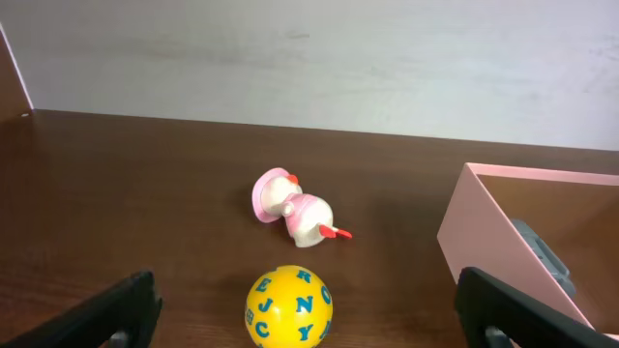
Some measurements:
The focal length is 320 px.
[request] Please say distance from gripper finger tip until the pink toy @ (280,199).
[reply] 25.6 centimetres
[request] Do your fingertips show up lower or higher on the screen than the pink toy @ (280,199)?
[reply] lower
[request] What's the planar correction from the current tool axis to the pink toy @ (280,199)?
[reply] left 3.3 centimetres, then down 10.6 centimetres
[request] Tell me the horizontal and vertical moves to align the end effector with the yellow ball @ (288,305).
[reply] left 1.5 centimetres, then down 10.9 centimetres
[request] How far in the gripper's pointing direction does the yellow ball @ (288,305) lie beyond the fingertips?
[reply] 8.8 centimetres
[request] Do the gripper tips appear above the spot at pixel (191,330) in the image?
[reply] yes
